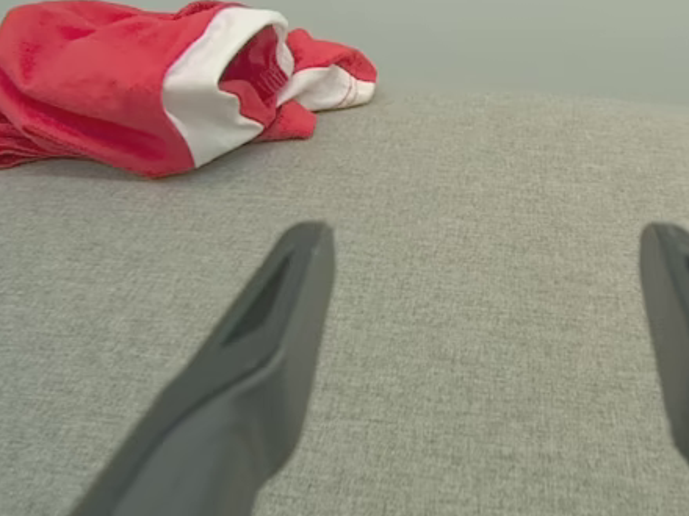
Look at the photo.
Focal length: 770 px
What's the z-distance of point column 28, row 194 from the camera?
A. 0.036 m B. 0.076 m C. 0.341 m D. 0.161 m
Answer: C. 0.341 m
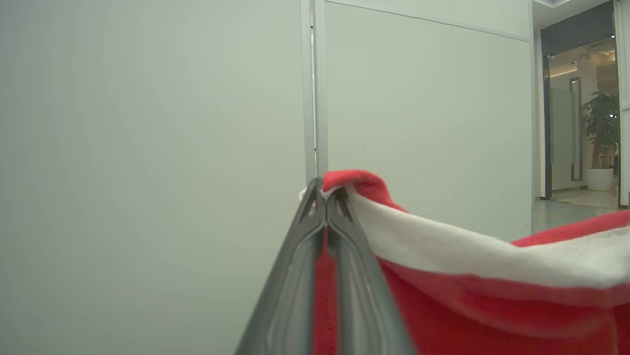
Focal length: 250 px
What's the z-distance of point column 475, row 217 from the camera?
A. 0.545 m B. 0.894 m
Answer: B. 0.894 m
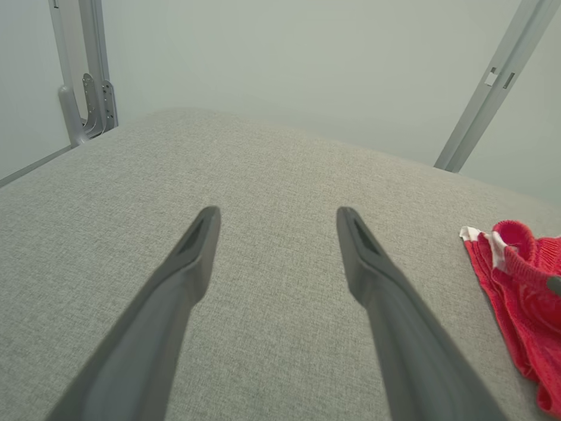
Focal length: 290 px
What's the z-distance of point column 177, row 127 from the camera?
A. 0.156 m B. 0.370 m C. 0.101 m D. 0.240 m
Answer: B. 0.370 m
